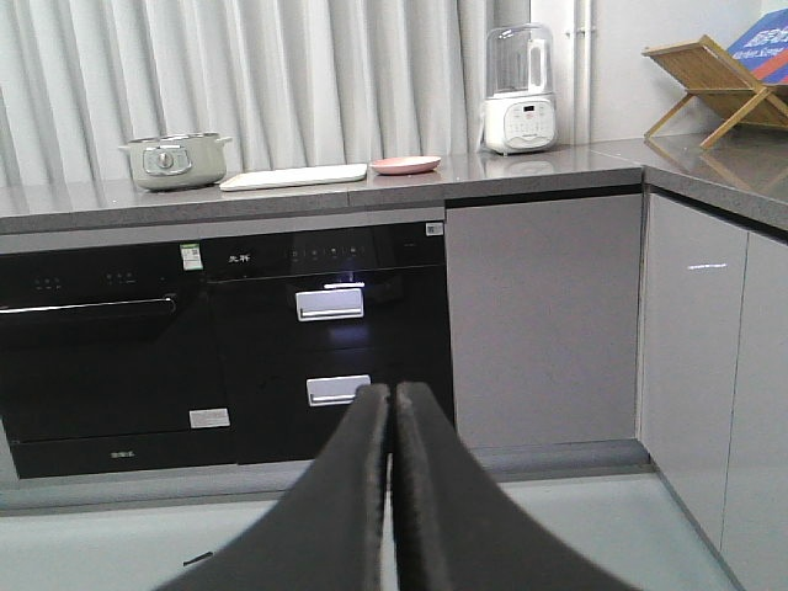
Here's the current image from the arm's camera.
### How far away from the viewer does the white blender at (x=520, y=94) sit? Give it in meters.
It's roughly 1.802 meters from the lens.

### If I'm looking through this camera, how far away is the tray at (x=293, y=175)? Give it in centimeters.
Its depth is about 173.4 centimeters.

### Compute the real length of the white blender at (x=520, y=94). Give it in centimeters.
About 37.2 centimeters.

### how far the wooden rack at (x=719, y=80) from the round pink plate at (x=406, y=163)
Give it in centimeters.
approx 84.7 centimeters

